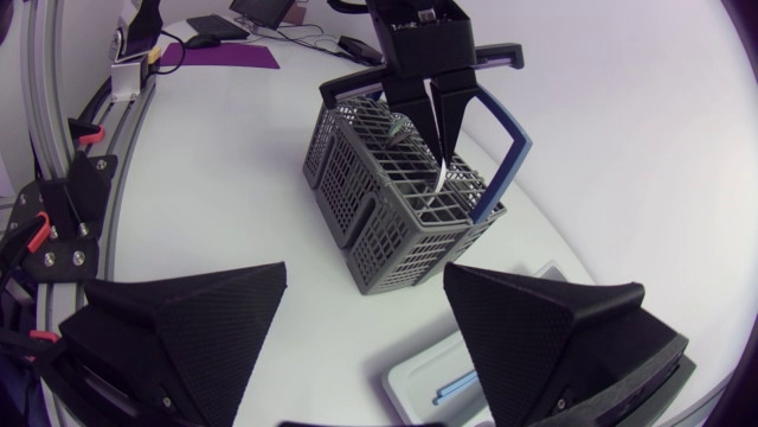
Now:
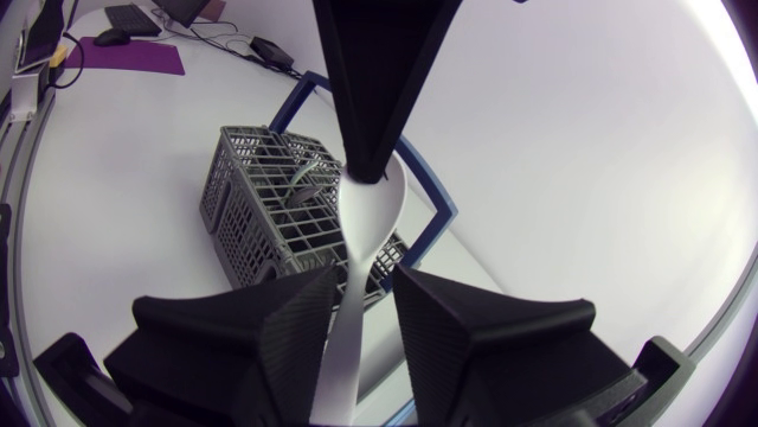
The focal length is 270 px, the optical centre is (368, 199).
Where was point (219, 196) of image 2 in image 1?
[323, 151]
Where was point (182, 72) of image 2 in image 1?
[278, 67]
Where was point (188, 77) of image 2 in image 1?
[284, 71]
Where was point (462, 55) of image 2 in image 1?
[538, 35]
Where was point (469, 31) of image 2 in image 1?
[541, 12]
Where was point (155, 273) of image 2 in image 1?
[259, 216]
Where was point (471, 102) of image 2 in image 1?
[554, 81]
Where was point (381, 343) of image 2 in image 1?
hidden
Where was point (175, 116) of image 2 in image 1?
[276, 100]
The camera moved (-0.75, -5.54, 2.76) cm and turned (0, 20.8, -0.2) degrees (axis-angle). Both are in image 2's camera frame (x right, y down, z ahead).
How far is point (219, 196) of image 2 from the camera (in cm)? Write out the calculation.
Match in image 1: (323, 151)
Lens distortion: too large to triangulate
Estimated depth ≈ 24.8 cm
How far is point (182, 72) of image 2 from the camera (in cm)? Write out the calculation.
Match in image 1: (278, 67)
Lens distortion: too large to triangulate
Estimated depth ≈ 50.1 cm
